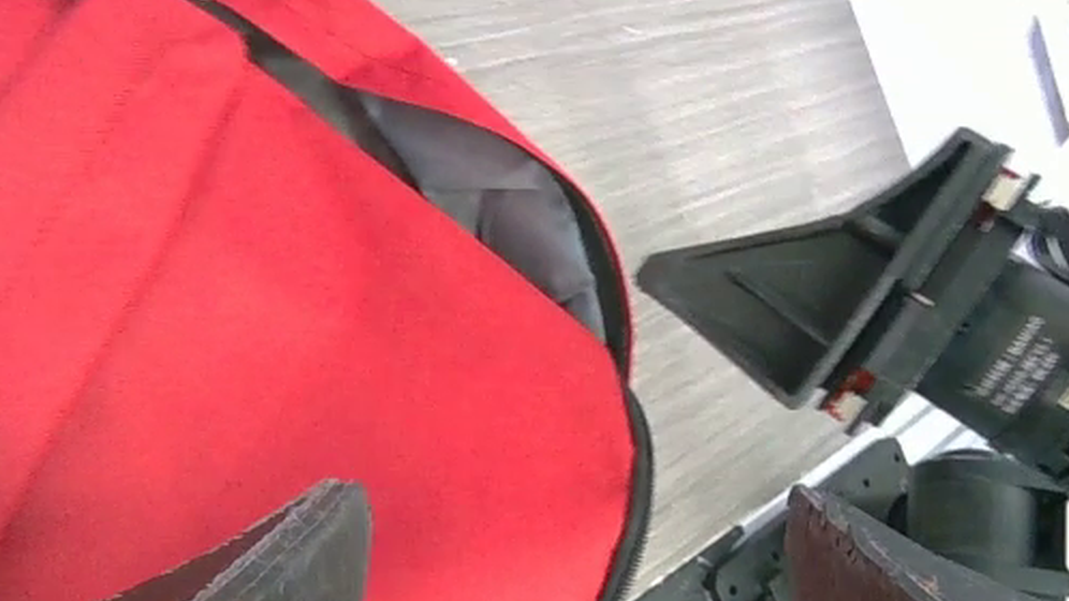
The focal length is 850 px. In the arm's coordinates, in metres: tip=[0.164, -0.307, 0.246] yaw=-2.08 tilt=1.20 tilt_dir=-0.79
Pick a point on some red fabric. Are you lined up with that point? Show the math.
Red fabric: at (232, 297)
Spot straight below the gripper: (243, 561)
Gap right in the picture ~ -0.031 m
Gap up in the picture ~ 0.076 m
Picture right, in the arm's axes = (cos(yaw), sin(yaw)) = (cos(-2.08), sin(-2.08)) = (-0.487, -0.873)
Picture up, in the arm's axes = (-sin(yaw), cos(yaw)) = (0.873, -0.487)
Move = gap right * picture right + gap up * picture up = -0.031 * (-0.487, -0.873) + 0.076 * (0.873, -0.487) = (0.081, -0.010) m
Goal = tip + move = (0.164, -0.307) + (0.081, -0.010) = (0.245, -0.317) m
Length of the move = sqrt(0.081**2 + (-0.010)**2) = 0.082 m
Lined up (within 0.02 m)? 0.082 >= 0.02, so no
